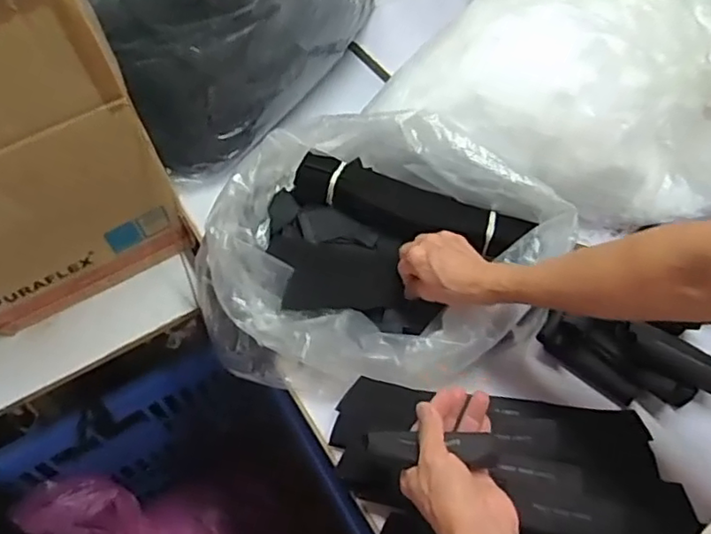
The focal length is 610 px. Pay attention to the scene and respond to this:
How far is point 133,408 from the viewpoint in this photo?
1.037 meters

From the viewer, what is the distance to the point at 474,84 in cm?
69.9

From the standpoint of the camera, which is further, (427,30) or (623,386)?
(427,30)

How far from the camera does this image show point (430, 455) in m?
0.454

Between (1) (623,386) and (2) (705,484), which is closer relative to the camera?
(2) (705,484)

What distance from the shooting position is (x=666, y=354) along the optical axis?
0.622 m

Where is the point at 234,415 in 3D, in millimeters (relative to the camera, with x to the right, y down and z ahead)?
(-244, 302, 1237)

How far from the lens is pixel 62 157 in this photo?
2.296ft

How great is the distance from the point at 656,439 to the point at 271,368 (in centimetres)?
40.8

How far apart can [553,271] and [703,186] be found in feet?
0.973

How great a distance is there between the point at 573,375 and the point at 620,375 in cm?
4.7

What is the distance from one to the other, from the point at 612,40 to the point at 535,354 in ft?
1.146

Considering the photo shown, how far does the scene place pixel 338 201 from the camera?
74.4 centimetres

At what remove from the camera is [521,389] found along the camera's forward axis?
656 mm

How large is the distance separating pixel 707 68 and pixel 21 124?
731mm

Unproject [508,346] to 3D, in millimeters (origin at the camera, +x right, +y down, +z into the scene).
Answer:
(168, 87, 675)

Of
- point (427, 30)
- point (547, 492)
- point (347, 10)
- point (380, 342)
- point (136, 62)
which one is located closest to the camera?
point (547, 492)

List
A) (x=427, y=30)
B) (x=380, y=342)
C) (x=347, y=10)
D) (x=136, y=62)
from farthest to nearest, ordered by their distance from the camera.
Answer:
1. (x=427, y=30)
2. (x=347, y=10)
3. (x=136, y=62)
4. (x=380, y=342)

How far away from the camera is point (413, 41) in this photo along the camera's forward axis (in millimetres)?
1011

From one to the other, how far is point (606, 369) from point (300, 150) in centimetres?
43.2

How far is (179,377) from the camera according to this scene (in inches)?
40.89

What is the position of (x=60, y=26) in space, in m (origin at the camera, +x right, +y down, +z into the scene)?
(-0.294, -0.239, 0.608)

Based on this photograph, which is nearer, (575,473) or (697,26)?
(575,473)
